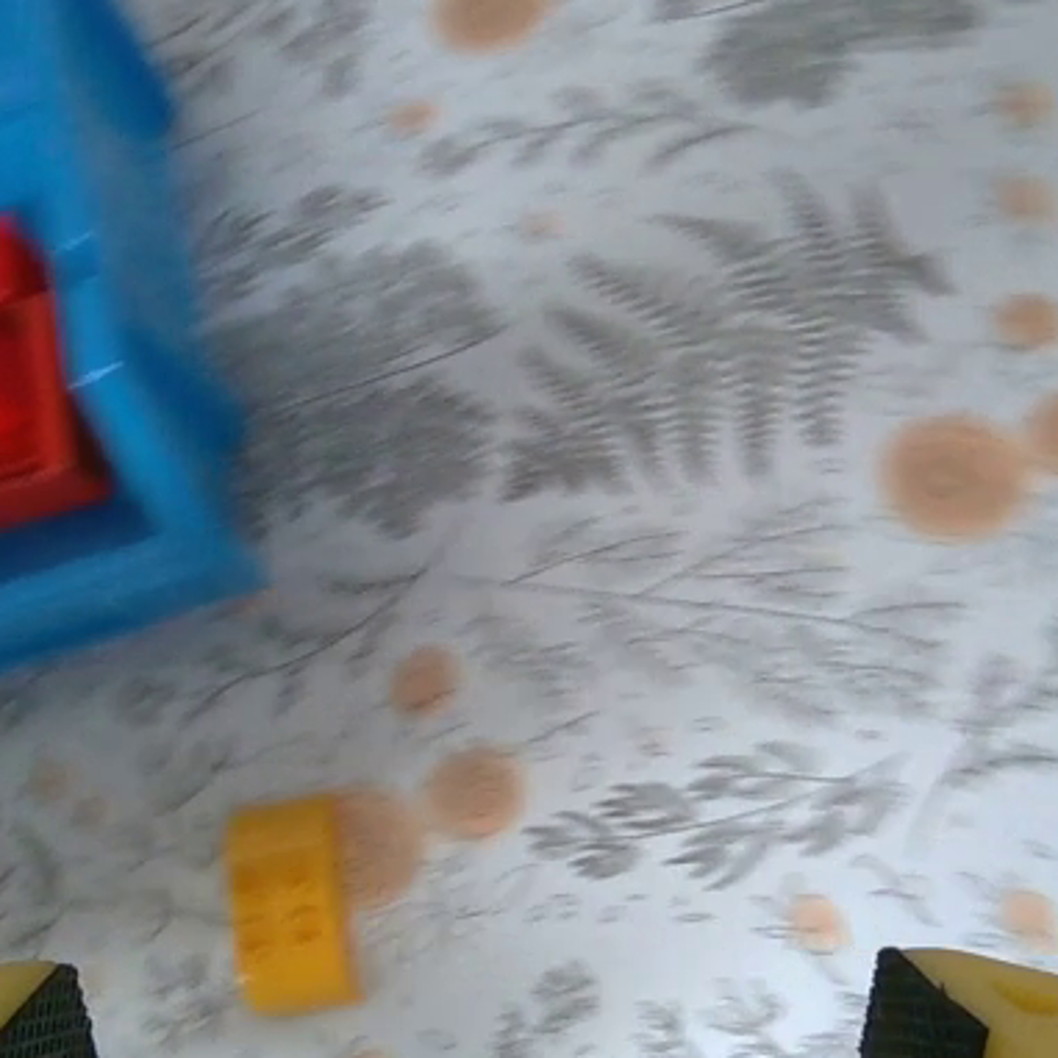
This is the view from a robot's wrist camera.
Question: Would cropping away the left half of this picture keep the yellow lego at [290, 901] in view?
Options: no | yes
Answer: no

Question: If an object sitting exactly at the photo's centre swapped places with the yellow lego at [290, 901], which way would that object move, left or right?
Options: right | left
Answer: left

